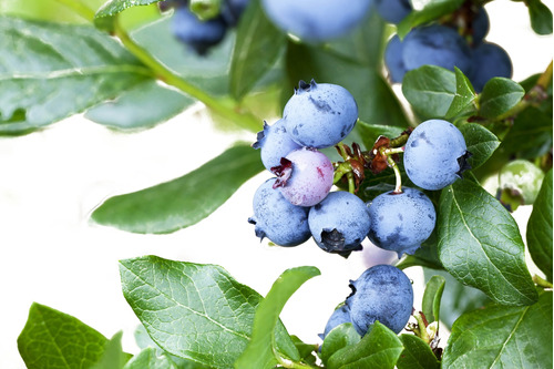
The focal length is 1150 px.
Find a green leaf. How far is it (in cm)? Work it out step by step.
Position in the image: (181, 195)
Opposite edges: (103, 224), (260, 162)
Size in pixels = √((260 - 103)² + (224 - 162)²) = 169 px
Actual size ≈ 4.2 cm
Distance = focal length · actual size / size in pixels = 1150 · 4.2 / 169 = 28.6 cm
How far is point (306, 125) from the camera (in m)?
0.205
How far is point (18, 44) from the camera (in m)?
0.295
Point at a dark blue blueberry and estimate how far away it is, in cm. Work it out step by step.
Position in the image: (437, 49)
Opposite edges: (403, 43), (470, 54)
Size in pixels = √((470 - 403)² + (54 - 43)²) = 68 px
Actual size ≈ 1.5 cm
Distance = focal length · actual size / size in pixels = 1150 · 1.5 / 68 = 25.4 cm
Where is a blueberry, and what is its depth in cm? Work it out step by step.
Position in the image: (320, 114)
Opposite edges: (285, 123), (357, 105)
Size in pixels = √((357 - 285)² + (123 - 105)²) = 74 px
Actual size ≈ 1.3 cm
Distance = focal length · actual size / size in pixels = 1150 · 1.3 / 74 = 20.2 cm
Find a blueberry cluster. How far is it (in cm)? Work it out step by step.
Position in the image: (344, 209)
Opposite edges: (264, 165), (457, 178)
Size in pixels = √((457 - 264)² + (178 - 165)²) = 193 px
Actual size ≈ 3.5 cm
Distance = focal length · actual size / size in pixels = 1150 · 3.5 / 193 = 20.9 cm
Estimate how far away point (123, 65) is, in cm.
30.4
